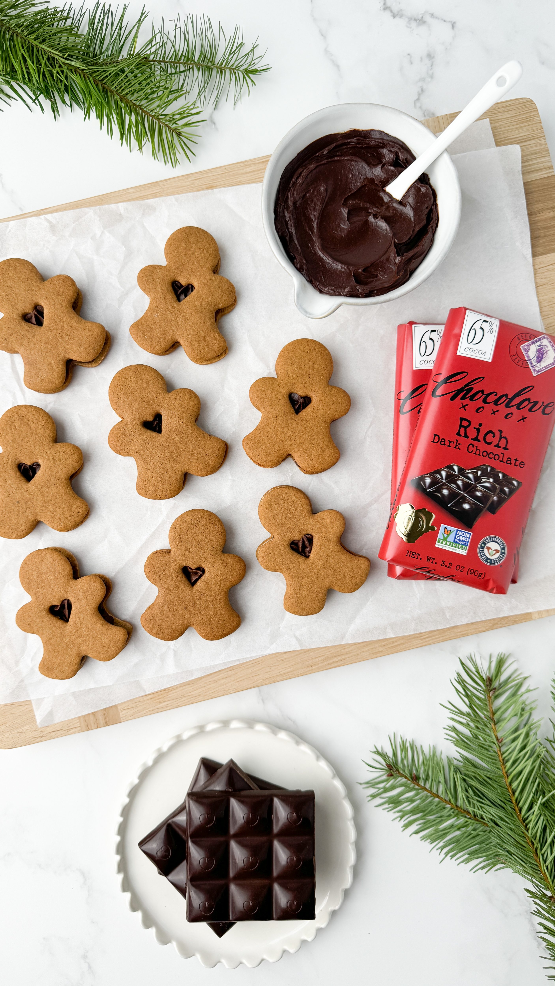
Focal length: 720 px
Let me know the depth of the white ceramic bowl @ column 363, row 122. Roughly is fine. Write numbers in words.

four hundred fifteen millimetres

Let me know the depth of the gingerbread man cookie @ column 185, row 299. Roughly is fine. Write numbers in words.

four hundred fifty-seven millimetres

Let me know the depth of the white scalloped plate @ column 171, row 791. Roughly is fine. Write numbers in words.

four hundred sixty-six millimetres

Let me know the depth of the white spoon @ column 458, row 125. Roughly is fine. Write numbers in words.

three hundred eighty-nine millimetres

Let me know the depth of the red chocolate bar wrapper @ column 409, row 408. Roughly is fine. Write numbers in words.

four hundred fifty millimetres

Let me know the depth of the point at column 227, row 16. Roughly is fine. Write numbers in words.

four hundred sixty-four millimetres

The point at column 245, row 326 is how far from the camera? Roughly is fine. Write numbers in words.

four hundred sixty-six millimetres

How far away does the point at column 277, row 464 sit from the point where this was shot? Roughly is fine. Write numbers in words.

four hundred sixty millimetres

